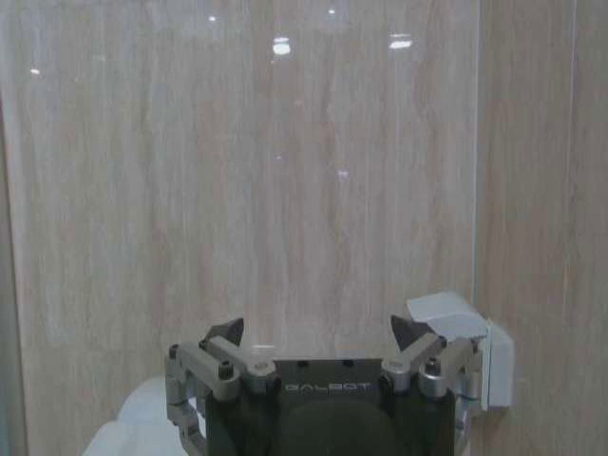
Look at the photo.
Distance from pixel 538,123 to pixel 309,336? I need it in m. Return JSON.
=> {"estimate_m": 0.494}
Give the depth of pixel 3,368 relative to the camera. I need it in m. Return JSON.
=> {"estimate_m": 0.746}
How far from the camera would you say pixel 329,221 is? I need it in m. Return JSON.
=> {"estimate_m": 0.658}
